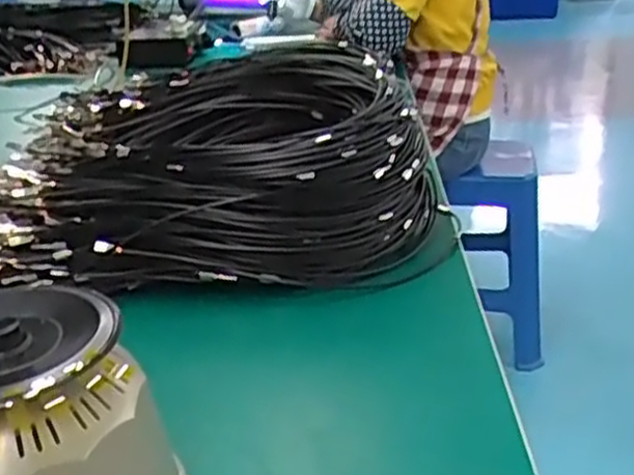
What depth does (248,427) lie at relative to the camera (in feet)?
1.80

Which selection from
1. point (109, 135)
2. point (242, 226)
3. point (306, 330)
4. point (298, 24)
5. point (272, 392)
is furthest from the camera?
point (298, 24)

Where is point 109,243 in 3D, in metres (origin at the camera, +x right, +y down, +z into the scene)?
(-0.190, 0.005, 0.722)

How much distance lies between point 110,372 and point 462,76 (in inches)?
56.01

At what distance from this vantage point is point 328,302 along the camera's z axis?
0.71 metres

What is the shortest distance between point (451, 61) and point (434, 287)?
1.02 m

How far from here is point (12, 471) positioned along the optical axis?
0.37 m

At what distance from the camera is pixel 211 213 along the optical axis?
2.409ft

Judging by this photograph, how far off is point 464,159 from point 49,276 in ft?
3.98

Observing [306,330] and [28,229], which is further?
[28,229]

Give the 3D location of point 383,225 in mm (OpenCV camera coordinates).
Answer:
(65, -12, 777)

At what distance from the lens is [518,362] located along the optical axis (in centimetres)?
198.3

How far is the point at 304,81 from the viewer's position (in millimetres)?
916

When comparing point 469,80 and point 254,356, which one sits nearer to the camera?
point 254,356

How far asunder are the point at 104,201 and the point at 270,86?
0.28 meters

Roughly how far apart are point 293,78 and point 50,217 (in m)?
0.32

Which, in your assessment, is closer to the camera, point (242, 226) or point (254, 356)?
point (254, 356)

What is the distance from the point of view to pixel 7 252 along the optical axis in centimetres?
76.2

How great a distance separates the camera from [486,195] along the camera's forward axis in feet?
6.36

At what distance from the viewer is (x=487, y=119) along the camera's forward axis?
69.90 inches

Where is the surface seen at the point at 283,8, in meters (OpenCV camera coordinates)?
(-0.085, -0.584, 2.014)

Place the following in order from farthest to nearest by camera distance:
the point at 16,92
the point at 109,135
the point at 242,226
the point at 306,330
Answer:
the point at 16,92
the point at 109,135
the point at 242,226
the point at 306,330

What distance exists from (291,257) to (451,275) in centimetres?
16.6
